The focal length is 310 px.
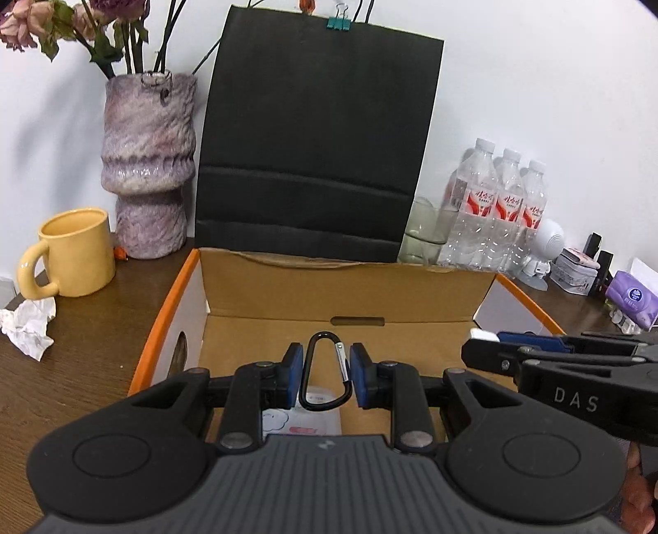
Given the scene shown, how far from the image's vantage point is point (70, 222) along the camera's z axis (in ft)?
0.930

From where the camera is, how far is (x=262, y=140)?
308mm

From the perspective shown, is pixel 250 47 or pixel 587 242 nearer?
pixel 250 47

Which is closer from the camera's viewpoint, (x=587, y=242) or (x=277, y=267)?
(x=277, y=267)

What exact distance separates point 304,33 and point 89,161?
400 mm

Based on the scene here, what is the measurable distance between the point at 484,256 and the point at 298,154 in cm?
36.7

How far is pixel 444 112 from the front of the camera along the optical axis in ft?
1.336

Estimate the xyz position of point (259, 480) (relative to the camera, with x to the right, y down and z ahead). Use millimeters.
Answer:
(-12, 38, 46)

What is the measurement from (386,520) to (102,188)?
56.5cm

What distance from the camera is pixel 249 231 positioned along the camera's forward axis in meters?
0.351

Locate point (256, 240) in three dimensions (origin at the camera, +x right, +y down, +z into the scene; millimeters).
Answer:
(-83, -41, 356)

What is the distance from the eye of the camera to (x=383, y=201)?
35.0 cm

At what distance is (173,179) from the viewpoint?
0.322m

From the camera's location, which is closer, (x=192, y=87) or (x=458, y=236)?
(x=192, y=87)

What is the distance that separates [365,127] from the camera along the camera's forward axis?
1.022ft

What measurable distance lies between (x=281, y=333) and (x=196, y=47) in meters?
0.410

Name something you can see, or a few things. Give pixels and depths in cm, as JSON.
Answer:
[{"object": "box", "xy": [329, 288], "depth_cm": 29.1}, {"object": "white packet", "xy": [304, 421], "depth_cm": 15.4}]

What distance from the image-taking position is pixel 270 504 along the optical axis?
0.041 meters
